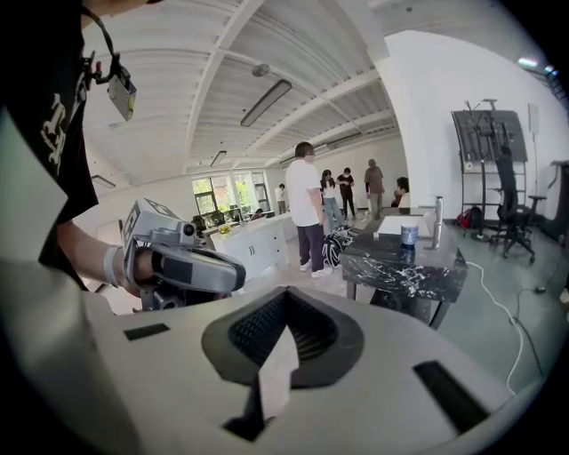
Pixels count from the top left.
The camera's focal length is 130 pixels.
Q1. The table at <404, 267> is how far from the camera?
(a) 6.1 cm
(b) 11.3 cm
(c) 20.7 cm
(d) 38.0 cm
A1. d

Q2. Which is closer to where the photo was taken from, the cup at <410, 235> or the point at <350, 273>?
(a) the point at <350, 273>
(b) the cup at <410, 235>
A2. b

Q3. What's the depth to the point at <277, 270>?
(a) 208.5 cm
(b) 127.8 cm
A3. a

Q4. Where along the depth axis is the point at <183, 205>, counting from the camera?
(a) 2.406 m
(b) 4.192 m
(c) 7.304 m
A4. b

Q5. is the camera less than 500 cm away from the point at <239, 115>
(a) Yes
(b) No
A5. a

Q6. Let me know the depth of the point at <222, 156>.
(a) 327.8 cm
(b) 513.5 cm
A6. a

